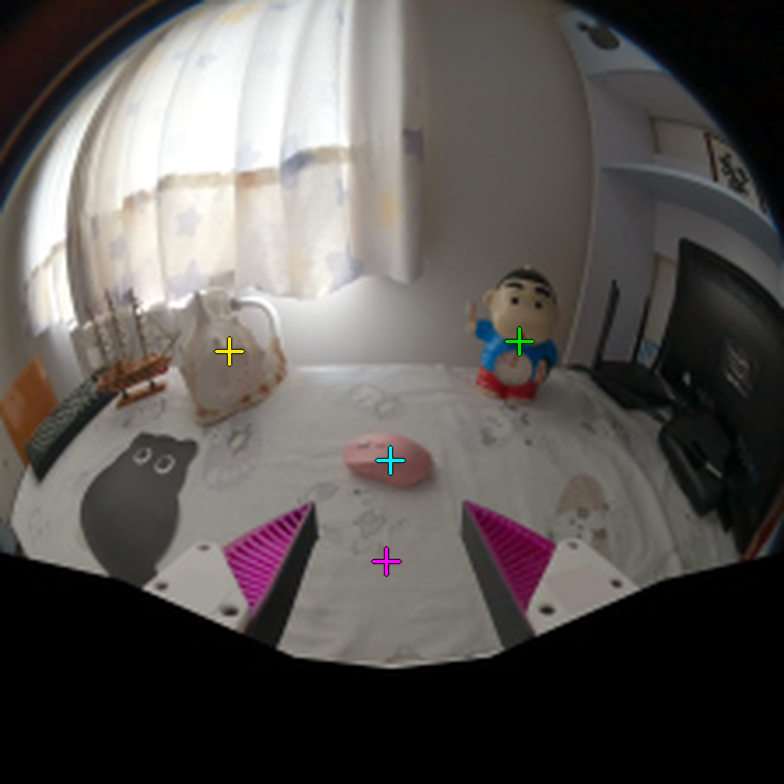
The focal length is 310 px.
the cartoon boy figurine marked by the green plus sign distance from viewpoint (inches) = 17
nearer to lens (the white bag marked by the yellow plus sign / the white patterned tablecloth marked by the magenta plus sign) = white patterned tablecloth
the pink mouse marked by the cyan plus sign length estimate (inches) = 4
